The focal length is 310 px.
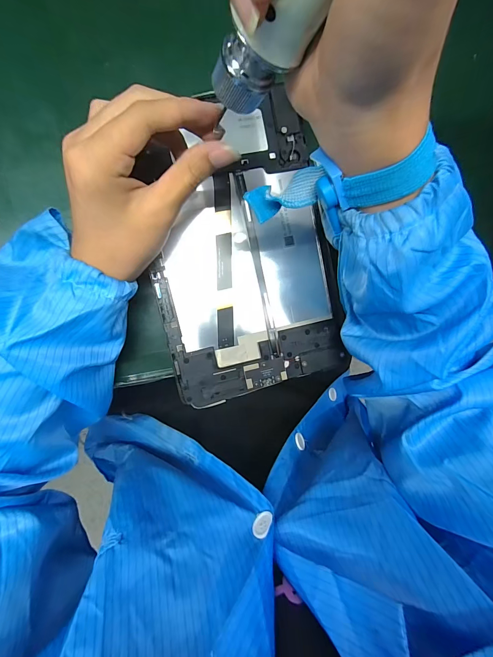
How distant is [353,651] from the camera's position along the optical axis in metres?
0.16

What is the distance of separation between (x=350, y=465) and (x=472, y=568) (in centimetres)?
9.8

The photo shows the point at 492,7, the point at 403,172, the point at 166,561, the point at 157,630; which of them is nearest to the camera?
the point at 403,172

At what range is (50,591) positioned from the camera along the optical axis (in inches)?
8.98

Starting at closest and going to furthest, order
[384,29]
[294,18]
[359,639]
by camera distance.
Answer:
1. [384,29]
2. [294,18]
3. [359,639]

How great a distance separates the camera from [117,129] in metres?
0.16

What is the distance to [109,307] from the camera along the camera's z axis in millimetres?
208

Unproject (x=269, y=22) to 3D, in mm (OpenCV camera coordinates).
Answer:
(8, -111, 111)

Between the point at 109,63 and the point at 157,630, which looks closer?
the point at 157,630

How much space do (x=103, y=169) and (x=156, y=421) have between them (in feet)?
1.00

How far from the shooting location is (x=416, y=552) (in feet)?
0.61

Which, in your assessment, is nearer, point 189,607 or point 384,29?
point 384,29

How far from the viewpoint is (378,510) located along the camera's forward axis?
0.22 metres

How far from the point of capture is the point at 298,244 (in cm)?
26.7

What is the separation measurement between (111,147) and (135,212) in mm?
36

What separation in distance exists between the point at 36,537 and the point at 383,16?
334 millimetres

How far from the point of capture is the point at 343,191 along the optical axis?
6.29 inches

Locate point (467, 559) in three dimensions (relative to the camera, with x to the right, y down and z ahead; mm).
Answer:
(142, 149, 198)

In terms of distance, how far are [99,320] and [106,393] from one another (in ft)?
0.28

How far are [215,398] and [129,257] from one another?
0.14m

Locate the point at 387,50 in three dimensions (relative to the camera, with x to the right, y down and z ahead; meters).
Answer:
(0.043, -0.085, 0.094)

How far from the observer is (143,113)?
0.536 ft

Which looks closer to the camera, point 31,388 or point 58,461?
point 31,388
